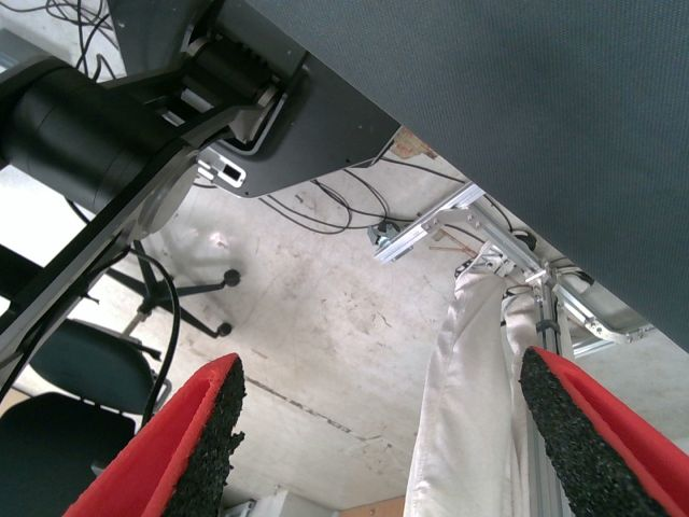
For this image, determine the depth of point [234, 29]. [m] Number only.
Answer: 0.785
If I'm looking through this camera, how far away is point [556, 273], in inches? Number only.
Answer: 47.3
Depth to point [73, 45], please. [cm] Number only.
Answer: 129.5
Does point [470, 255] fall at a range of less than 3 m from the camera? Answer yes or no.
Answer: Yes
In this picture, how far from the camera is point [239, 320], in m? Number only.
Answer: 2.069
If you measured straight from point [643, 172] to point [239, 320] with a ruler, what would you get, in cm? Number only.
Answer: 204.0
